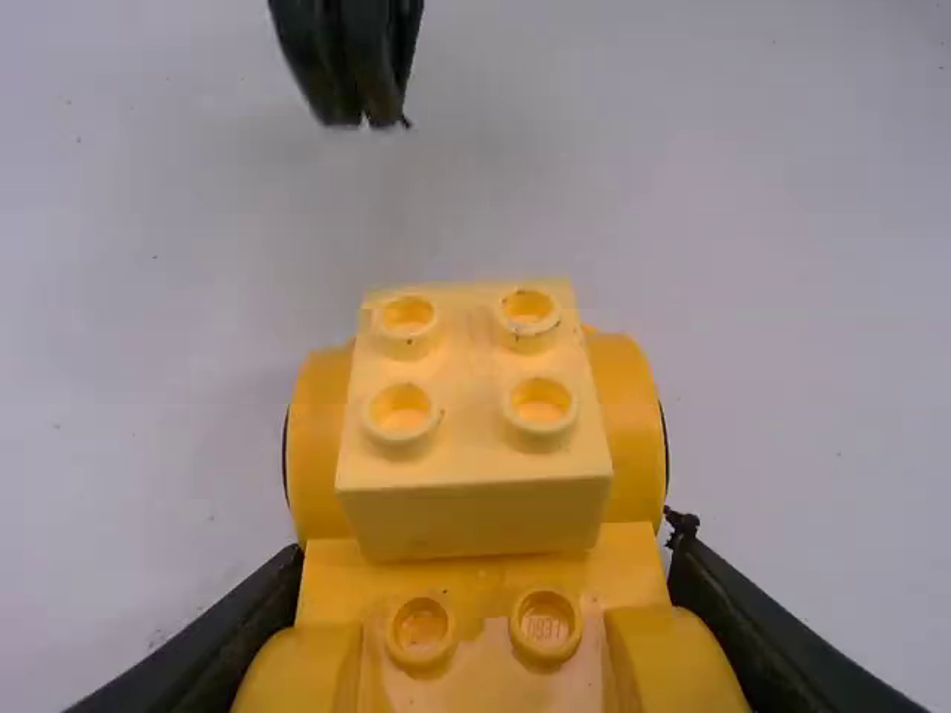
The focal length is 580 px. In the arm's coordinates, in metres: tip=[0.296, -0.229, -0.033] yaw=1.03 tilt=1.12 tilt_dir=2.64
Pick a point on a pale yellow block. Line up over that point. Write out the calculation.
Pale yellow block: pixel (473, 513)
Going straight down, the gripper lands at: (491, 572)
Gap right in the picture ≈ 0.001 m
Gap up in the picture ≈ -0.003 m
Picture right, in the arm's axes = (cos(yaw), sin(yaw)) = (cos(1.03), sin(1.03)) = (0.515, 0.857)
Picture up, in the arm's axes = (-sin(yaw), cos(yaw)) = (-0.857, 0.515)
Move = gap right * picture right + gap up * picture up = 0.001 * (0.515, 0.857) + (-0.003) * (-0.857, 0.515) = (0.003, -0.001) m
Target = tip + move = (0.296, -0.229) + (0.003, -0.001) = (0.299, -0.230) m
Distance to move = sqrt(0.003^2 + (-0.001)^2) = 0.003 m
Lined up before the move (within 0.02 m)? 0.003 < 0.02, so yes
